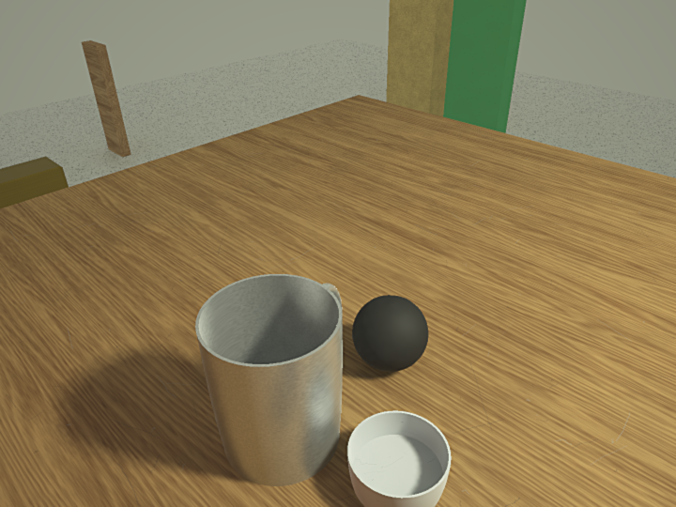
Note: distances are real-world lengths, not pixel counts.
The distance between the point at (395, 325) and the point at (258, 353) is 4 in.
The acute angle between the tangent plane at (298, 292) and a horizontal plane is 90 deg.
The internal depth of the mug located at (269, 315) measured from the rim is 5 in.
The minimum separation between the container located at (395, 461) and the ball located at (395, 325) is 2 in.
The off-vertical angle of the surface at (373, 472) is 90 deg.
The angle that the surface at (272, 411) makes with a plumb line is 1 deg.
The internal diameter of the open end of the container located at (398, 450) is 3 in.
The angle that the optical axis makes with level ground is 32 deg.
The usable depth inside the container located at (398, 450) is 1 in.
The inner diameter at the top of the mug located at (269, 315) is 4 in.
